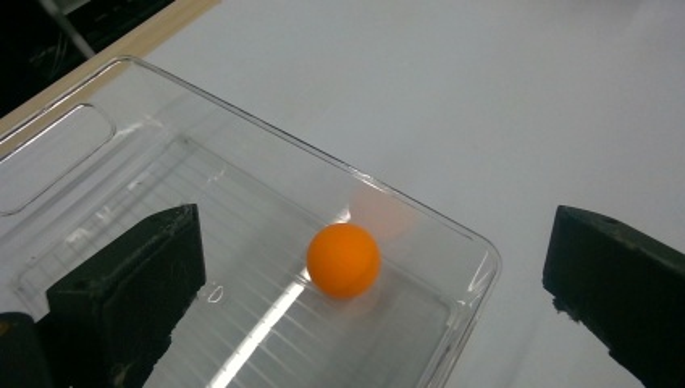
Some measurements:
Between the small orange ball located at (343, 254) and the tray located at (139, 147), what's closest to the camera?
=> The small orange ball is closest.
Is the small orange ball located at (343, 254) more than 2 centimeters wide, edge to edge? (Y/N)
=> Y.
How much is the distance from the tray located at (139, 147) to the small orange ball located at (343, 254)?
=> Just about 222 millimeters.
